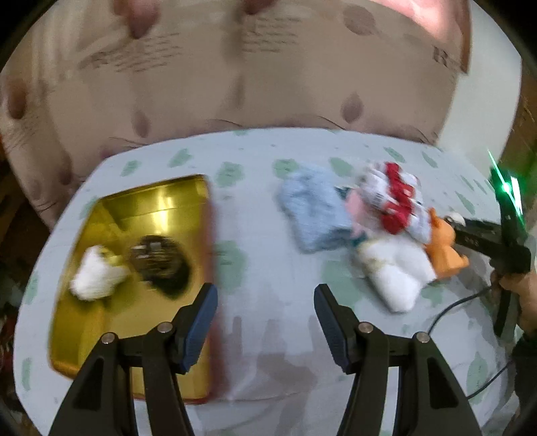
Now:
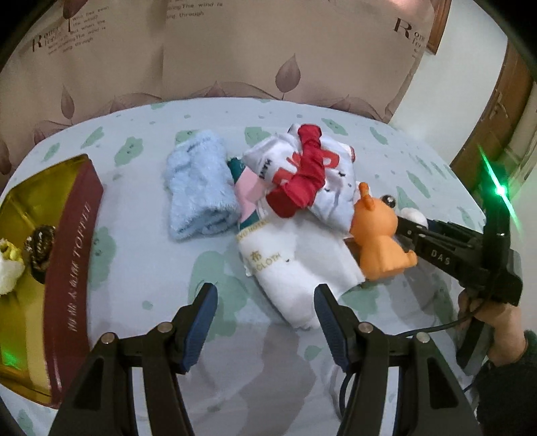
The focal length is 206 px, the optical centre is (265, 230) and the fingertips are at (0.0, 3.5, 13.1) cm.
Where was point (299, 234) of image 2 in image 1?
[399, 245]
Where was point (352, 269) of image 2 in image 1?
[428, 269]
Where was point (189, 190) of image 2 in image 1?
[315, 213]
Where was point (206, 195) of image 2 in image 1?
[336, 218]
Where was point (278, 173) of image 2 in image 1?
[386, 204]
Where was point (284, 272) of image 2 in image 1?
[389, 273]
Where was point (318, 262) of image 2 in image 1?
[410, 265]
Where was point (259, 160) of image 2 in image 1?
[371, 193]
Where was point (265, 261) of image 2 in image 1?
[379, 265]
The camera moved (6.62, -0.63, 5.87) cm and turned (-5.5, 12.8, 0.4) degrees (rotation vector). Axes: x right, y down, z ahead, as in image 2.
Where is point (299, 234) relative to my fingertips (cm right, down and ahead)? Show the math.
In image 1: (399, 245)
Lens distortion: too large to triangulate
Depth ~ 13.9 cm
Right of the camera = (x - centre x) * depth / focal length = (299 - 265) * 13.9 / 206 = 2.3 cm
Down from the camera = (y - centre y) * depth / focal length = (234 - 230) * 13.9 / 206 = 0.3 cm
From the fingertips = (right, down, depth) - fingertips = (2.3, 0.3, 13.9) - (0.0, 3.5, 13.1) = (2.3, -3.2, 0.8) cm
Between the fingers? no
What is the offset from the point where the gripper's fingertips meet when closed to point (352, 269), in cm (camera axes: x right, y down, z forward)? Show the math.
In image 1: (428, 269)
Lens distortion: too large to triangulate
Depth ~ 13.7 cm
Right of the camera ~ 6.3 cm
Down from the camera ~ 2.8 cm
From the fingertips = (right, down, depth) - fingertips = (6.3, 2.8, 13.7) - (0.0, 3.5, 13.1) = (6.3, -0.7, 0.6) cm
Between the fingers? no
